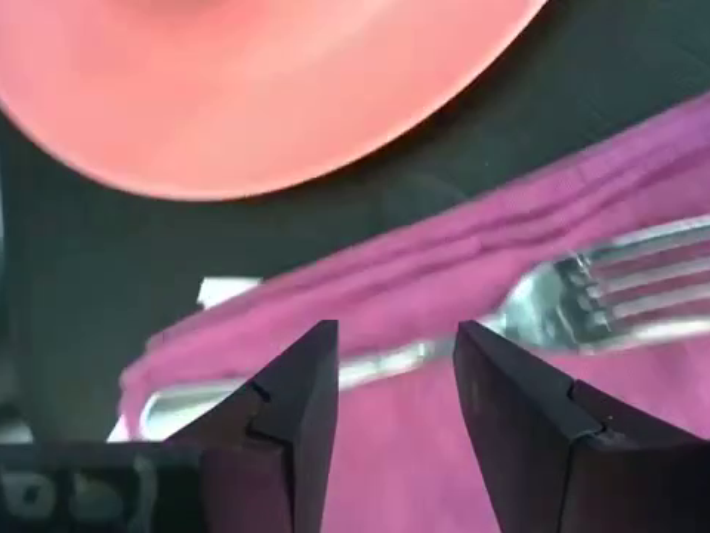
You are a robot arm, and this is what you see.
Which is nearer to the camera, would you say: the point at 169,135 or the point at 611,237? Use a full sentence. -> The point at 169,135 and the point at 611,237 differ in depth, and the closer of them is the point at 611,237.
The point at 434,320 and the point at 611,237: distance? Roughly is fine. Use a full sentence. -> A string stretched from the point at 434,320 to the point at 611,237 would measure 2 in.
Please tell me the depth of the point at 434,320 as seen from the camera. Roughly is fine. Use a full sentence. -> The distance between the lens and the point at 434,320 is 6 in.
Let me know the depth of the point at 129,384. Roughly is fine. Use a full sentence. -> The point at 129,384 has a depth from the camera of 7 in.
What's the depth of the point at 502,113 in this frame? Roughly is fine. Use a full sentence. -> From the lens, the point at 502,113 is about 5 in away.
